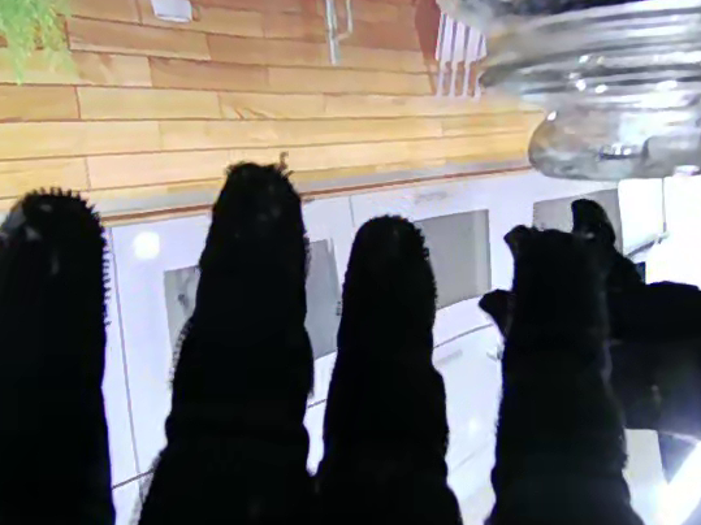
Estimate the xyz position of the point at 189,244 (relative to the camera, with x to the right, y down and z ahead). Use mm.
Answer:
(-147, -17, 642)

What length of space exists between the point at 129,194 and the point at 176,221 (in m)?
0.052

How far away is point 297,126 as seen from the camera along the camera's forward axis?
2.472 ft

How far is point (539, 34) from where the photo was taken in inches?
8.08

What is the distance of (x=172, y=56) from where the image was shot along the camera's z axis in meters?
0.635

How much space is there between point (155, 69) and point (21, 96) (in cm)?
12.9

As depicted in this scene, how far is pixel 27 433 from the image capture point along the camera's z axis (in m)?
0.089

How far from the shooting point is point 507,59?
215 mm

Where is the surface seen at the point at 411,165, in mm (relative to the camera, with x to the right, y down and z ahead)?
(77, -124, 904)

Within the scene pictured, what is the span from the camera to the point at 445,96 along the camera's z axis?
37.66 inches

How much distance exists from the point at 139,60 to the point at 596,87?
1.618 ft

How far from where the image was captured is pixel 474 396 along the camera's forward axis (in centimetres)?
98.5

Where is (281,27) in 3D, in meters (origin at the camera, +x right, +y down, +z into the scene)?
(-0.073, -0.249, 0.738)

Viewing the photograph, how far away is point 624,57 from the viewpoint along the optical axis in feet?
0.647

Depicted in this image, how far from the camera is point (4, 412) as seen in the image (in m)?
0.089

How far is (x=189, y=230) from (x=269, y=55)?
21.3 cm

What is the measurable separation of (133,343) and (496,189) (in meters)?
0.613
